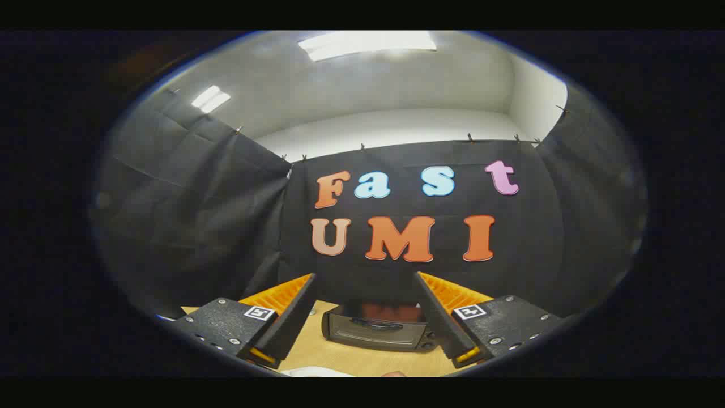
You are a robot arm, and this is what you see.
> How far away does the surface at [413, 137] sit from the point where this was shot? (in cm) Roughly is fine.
230 centimetres
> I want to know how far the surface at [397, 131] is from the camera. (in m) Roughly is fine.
2.38 metres
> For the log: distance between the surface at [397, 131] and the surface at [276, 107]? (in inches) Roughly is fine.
80 inches
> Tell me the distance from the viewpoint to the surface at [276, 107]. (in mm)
2303 millimetres
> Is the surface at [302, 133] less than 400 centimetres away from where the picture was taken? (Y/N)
Y
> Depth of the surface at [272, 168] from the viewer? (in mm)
1295 millimetres
